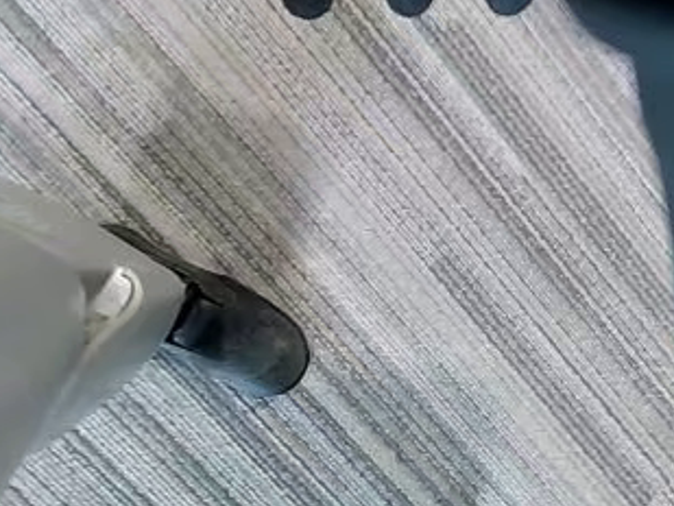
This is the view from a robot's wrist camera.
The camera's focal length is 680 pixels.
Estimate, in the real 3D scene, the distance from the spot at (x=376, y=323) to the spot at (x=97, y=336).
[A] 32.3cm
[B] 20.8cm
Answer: A
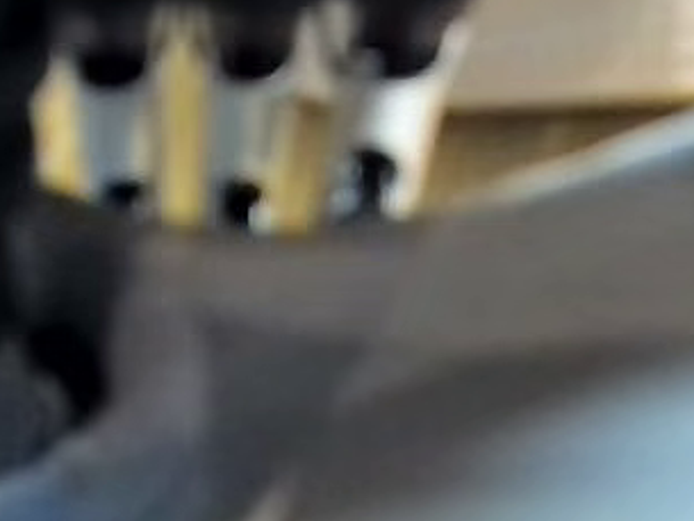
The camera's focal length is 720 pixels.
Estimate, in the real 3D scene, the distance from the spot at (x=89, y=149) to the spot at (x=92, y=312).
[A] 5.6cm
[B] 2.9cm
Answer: B
